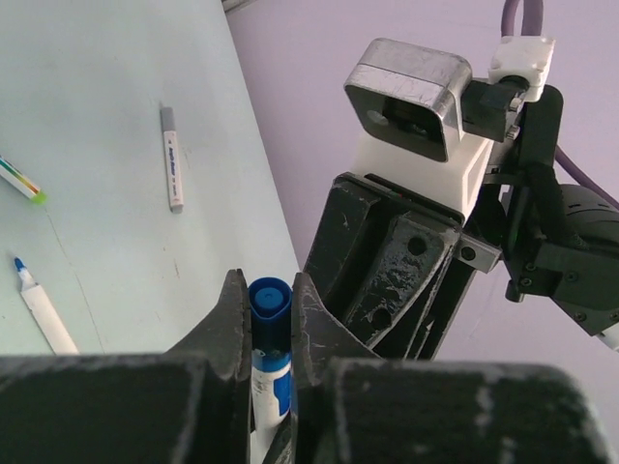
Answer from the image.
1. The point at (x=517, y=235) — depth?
25.0 cm
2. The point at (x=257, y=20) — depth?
72.9 cm
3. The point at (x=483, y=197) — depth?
25.5 cm
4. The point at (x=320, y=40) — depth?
70.1 cm
